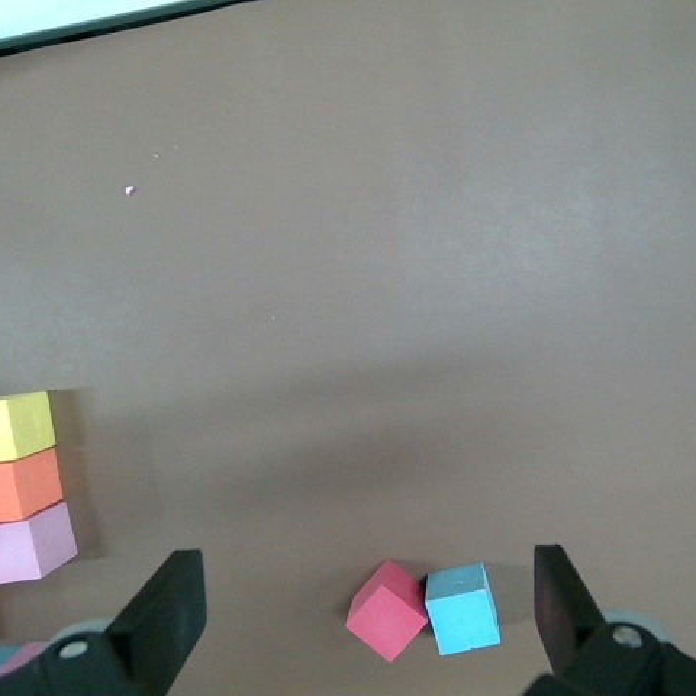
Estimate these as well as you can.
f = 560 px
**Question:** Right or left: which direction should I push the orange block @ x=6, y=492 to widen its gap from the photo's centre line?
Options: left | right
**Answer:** left

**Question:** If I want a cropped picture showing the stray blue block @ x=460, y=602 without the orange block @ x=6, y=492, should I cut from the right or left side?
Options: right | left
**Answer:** left

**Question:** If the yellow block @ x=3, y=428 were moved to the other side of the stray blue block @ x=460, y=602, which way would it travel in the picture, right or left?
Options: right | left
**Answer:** right

